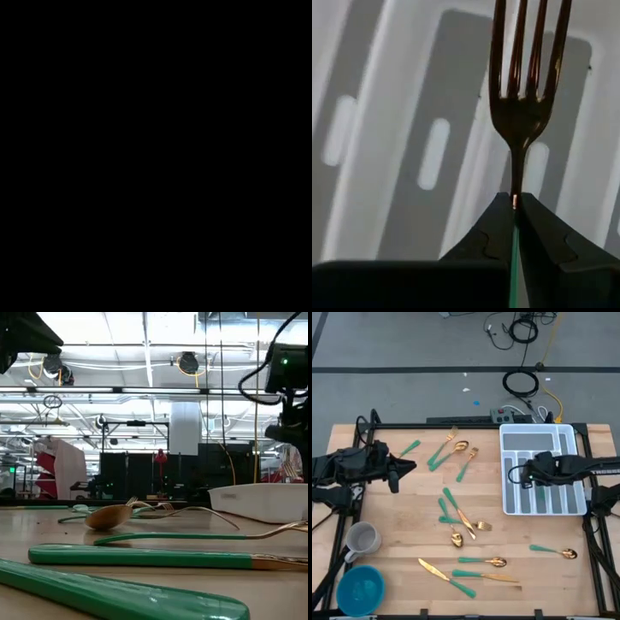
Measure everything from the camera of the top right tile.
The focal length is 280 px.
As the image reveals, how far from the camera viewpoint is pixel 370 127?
0.152 metres

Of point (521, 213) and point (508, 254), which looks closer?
point (508, 254)

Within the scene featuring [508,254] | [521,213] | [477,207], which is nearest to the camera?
[508,254]

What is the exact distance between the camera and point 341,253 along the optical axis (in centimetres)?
14.6

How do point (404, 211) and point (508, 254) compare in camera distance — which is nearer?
point (508, 254)

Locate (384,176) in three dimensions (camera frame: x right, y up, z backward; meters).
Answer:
(-0.045, -0.013, -0.157)

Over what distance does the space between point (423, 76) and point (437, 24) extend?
3.3cm

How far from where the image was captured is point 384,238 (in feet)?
0.516

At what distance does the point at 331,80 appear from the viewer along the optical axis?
0.552 feet

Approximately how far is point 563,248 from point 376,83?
12.8 cm

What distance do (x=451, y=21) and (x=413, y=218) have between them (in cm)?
11.6

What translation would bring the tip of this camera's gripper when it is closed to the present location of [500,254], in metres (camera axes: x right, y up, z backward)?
(-0.011, -0.003, 0.047)

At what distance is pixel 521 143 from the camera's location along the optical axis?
0.107m

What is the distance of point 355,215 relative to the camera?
0.155 metres

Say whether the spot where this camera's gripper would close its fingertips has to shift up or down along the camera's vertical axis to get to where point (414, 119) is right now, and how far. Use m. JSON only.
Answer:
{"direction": "up", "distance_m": 0.039}

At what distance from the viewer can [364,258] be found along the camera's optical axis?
150 mm

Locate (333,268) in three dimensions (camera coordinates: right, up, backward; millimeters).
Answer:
(-17, -14, -36)

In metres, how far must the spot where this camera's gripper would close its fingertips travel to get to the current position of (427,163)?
0.063

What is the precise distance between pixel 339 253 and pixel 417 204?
0.045 metres

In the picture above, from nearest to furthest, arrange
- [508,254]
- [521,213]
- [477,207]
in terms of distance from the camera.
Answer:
[508,254] → [521,213] → [477,207]

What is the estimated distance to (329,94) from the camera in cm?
16.7

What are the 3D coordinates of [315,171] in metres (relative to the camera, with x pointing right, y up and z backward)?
(-0.086, -0.010, -0.165)

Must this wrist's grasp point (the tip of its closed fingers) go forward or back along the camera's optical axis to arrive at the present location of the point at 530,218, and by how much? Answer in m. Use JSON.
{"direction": "back", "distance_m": 0.027}

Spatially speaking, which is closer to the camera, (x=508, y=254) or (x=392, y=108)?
(x=508, y=254)

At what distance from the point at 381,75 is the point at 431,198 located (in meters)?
0.072

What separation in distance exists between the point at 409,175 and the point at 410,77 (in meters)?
0.055

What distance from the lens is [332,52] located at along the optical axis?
0.171 metres
